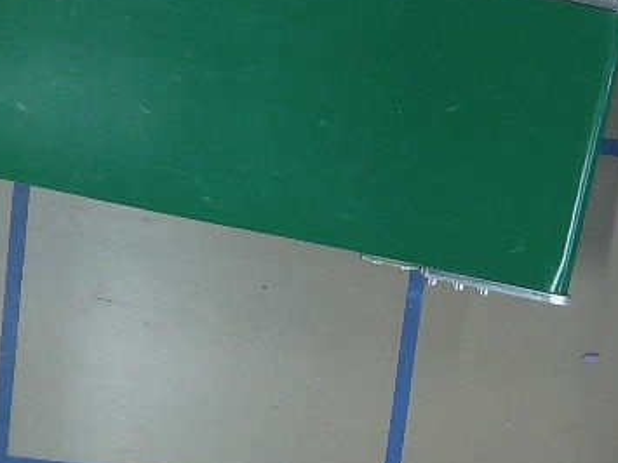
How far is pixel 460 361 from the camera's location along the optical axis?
1.629 feet

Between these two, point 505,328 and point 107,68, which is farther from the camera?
point 505,328

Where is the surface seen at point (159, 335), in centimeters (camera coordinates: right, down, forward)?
(-9.2, 6.4, 51.3)

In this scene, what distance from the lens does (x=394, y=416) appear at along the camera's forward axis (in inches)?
19.86

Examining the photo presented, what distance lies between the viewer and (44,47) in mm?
428

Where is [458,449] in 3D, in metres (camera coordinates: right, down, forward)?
(0.094, 0.138, 0.503)

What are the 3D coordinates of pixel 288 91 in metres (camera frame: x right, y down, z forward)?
(-0.011, -0.073, 0.419)

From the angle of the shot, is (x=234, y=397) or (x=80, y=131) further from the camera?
(x=234, y=397)

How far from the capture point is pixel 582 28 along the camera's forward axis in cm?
40.0

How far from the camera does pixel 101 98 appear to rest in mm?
428

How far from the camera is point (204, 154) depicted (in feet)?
1.397

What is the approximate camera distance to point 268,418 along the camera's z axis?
512mm

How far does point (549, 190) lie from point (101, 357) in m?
0.292

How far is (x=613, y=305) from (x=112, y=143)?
0.309 meters

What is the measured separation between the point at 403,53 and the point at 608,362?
0.236m

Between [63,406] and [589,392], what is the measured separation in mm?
329

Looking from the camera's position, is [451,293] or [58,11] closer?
[58,11]

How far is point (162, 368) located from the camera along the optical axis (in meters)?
0.515

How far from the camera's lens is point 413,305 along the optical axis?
1.626 feet

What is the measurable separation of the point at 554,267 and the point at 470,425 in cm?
13.8
